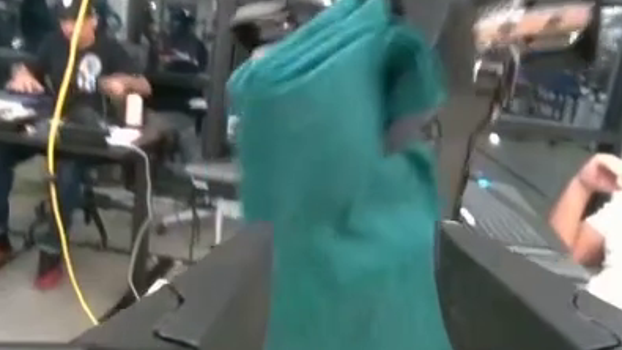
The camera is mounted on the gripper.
Question: Depth to point (111, 301), please. Answer in cm. Use a full sentence.
Answer: The camera is separated from point (111, 301) by 219.8cm.

Question: Farther one, point (29, 275) or point (479, 347)? Use a full sentence.
Answer: For point (29, 275) versus point (479, 347), the deeper object is point (29, 275).

Question: Estimate the camera's range to point (24, 232). Answer in cm. Use a full sentence.
Answer: The z-distance from the camera to point (24, 232) is 263.5cm.

Question: distance camera point (561, 19)
Answer in cm. Use a full sentence.
Answer: The estimated depth of point (561, 19) from the camera is 24.9cm.

Question: Can you tell me which is farther away, point (427, 2) or point (394, 130)? Use a full sentence.
Answer: Checking point (427, 2) against point (394, 130), the farther from the camera turns out to be point (427, 2).

Question: Using depth, how far is point (111, 301) from point (29, 275), in cm? Tell me briefly.
Answer: Straight-line distance, point (111, 301) to point (29, 275): 45.0cm.

